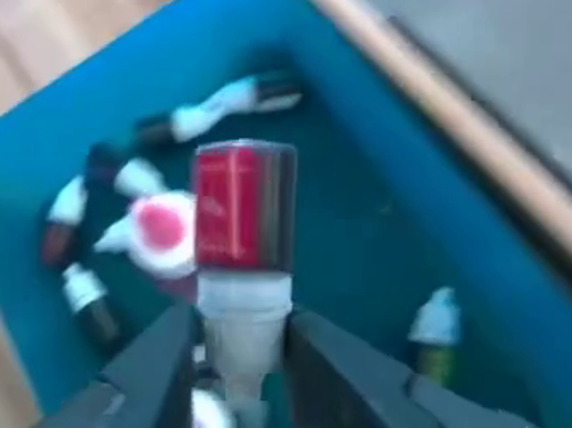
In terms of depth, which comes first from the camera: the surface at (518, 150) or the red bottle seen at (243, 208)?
It's the red bottle seen at (243, 208).
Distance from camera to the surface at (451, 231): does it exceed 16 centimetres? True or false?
true
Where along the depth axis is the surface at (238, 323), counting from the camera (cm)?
Maybe 9.8 centimetres.
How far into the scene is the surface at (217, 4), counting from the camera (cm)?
Looks like 26.5 centimetres.
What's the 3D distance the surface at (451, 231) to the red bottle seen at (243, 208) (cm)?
Estimated: 17.6 centimetres.
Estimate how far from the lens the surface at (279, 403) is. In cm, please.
Maybe 26.0 centimetres.
